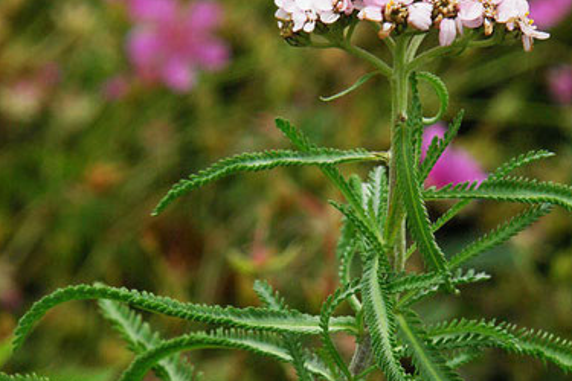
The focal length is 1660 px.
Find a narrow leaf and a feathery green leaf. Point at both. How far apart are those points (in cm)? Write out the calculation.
Narrow leaf: pixel (267, 165), depth ≈ 30.6 cm
Feathery green leaf: pixel (179, 313), depth ≈ 30.1 cm
Difference in the image plane ≈ 3.1 cm
Depth difference = 30.6 − 30.1 = 0.5 cm
Total distance = √(difference in the image plane² + depth difference²) = √(3.1² + 0.5²) = 3.1 cm
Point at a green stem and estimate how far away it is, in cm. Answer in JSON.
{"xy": [395, 119], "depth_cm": 30.5}
